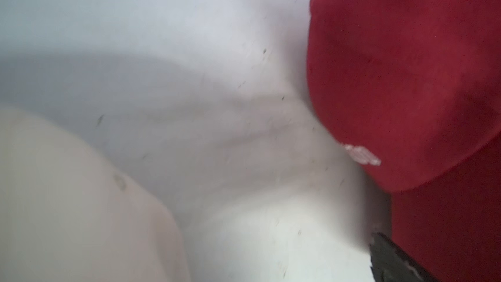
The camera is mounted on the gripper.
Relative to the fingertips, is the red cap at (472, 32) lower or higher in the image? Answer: In the image, the red cap at (472, 32) appears higher than the fingertips.
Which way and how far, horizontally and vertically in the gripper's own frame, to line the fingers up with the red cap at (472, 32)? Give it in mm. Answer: Move the gripper 74 mm right and 86 mm up.
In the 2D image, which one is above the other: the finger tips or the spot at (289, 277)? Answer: In the 2D image, the finger tips are above the spot at (289, 277).
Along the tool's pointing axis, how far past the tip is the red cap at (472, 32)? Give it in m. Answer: Around 0.018 m to go.
